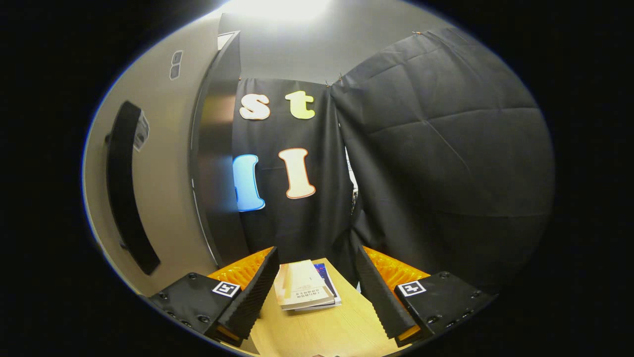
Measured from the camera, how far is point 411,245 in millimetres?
539

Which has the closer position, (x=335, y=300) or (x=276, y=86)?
(x=335, y=300)

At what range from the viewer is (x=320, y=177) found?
0.936m

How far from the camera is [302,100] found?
3.150ft

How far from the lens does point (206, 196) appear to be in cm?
25.3

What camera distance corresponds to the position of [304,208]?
866mm

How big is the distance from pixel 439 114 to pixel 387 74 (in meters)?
0.379

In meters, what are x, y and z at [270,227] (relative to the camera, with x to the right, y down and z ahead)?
(-0.252, 0.267, 0.766)

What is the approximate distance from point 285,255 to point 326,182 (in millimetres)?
547

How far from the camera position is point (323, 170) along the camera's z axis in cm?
95.0

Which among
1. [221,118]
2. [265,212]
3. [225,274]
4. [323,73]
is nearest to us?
[225,274]

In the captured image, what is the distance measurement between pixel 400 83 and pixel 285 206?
890 millimetres

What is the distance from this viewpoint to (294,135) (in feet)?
2.957

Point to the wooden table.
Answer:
(322, 327)

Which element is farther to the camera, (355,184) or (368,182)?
(355,184)

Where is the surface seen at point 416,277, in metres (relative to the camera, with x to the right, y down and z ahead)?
(0.069, 0.076, 0.075)

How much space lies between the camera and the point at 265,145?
81.2cm

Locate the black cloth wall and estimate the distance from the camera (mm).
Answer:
(436, 148), 422 mm

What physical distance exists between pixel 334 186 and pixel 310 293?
2.255 ft
